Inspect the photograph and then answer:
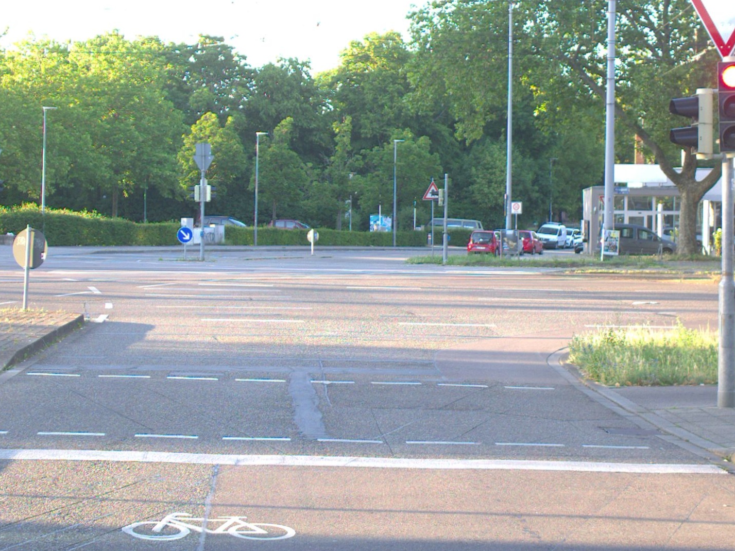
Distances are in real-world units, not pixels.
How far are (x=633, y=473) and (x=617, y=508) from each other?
1567 millimetres

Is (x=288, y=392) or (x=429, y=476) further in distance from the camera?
(x=288, y=392)

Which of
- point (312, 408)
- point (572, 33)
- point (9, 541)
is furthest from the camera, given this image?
point (572, 33)

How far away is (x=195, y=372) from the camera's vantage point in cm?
1812

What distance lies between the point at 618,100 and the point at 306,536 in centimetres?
6532

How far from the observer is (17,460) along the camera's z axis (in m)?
11.4

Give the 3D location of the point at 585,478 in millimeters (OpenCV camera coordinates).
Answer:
(1394, 1287, 11335)

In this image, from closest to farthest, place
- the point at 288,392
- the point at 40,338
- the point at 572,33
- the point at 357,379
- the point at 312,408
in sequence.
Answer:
the point at 312,408 < the point at 288,392 < the point at 357,379 < the point at 40,338 < the point at 572,33

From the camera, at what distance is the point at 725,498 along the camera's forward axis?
10576 mm

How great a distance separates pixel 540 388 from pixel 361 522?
343 inches

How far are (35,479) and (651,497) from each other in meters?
3.70

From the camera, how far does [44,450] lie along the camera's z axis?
1186 centimetres

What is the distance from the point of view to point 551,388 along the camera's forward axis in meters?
17.9

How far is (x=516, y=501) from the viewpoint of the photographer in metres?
10.3

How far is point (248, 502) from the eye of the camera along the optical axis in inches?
396

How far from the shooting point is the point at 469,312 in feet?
96.0

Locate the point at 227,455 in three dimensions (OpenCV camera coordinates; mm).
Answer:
(-951, 1219, 11982)

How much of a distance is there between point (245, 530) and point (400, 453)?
350 centimetres

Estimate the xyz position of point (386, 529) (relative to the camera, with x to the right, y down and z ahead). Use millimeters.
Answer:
(100, 1325, 9285)

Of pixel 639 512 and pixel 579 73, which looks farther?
pixel 579 73

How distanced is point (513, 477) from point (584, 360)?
9744 mm

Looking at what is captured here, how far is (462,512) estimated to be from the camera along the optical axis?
980 centimetres

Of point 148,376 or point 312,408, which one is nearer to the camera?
point 312,408
